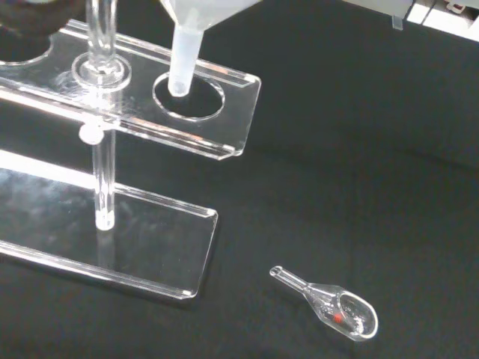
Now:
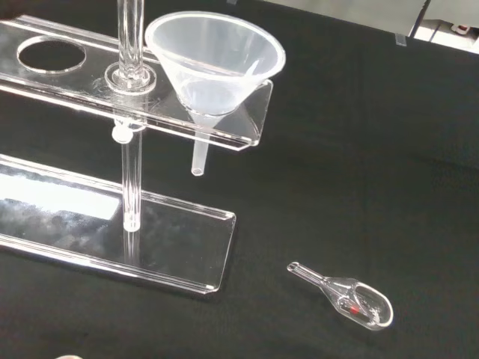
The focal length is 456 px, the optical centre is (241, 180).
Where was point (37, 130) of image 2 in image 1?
[5, 114]
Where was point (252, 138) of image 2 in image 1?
[235, 147]
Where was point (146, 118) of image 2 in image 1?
[117, 120]
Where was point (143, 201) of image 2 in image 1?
[117, 196]
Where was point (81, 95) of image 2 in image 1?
[43, 92]
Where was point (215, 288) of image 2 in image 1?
[193, 294]
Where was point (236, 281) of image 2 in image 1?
[215, 286]
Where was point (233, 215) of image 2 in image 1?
[214, 212]
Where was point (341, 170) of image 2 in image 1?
[330, 166]
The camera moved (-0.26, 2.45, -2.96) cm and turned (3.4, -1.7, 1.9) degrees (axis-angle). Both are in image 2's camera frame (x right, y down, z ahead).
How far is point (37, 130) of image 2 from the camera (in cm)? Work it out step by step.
Match in image 1: (5, 114)
Lens distortion: small
Corrected for the turn = (5, 114) rotated by (-3.4, 1.7, -1.9) degrees = (22, 150)
Parallax in y = 150 - 130 = 20 px
Pixels from centre = 150 - 180 = -30 px
Depth = (focal length · move down - pixels from centre · move ahead) / parallax = (456 · 2.45 - (-30) · (-2.96)) / 20 = (1117.2 - 88.8) / 20 = 1028.4 / 20 = 51.4 cm
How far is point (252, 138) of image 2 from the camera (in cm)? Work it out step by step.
Match in image 1: (235, 147)
Lens distortion: small
Corrected for the turn = (235, 147) rotated by (-3.4, 1.7, -1.9) degrees = (248, 174)
Parallax in y = 174 - 138 = 36 px
Pixels from centre = 174 - 180 = -6 px
Depth = (focal length · move down - pixels from centre · move ahead) / parallax = (456 · 2.45 - (-6) · (-2.96)) / 36 = (1117.2 - 17.76) / 36 = 1099.44 / 36 = 30.5 cm
